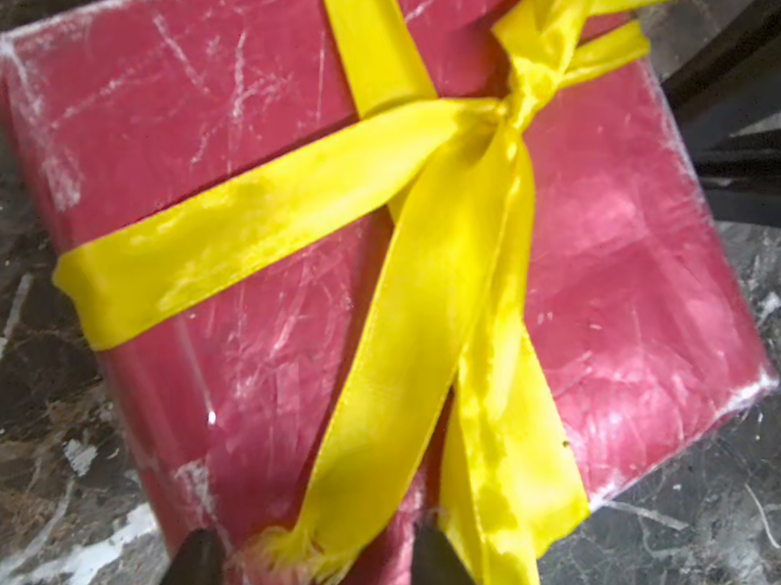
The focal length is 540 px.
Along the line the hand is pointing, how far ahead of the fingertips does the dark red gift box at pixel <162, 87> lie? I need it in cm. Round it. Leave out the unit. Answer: 4
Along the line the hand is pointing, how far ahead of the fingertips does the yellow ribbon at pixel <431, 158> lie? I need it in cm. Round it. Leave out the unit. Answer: 4
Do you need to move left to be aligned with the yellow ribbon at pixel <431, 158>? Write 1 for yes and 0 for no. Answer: 0
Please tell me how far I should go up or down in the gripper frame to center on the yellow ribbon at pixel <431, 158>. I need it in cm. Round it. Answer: 6 up
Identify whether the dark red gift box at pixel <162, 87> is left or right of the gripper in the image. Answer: left
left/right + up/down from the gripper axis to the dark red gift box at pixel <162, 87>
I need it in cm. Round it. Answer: 3 left and 7 up
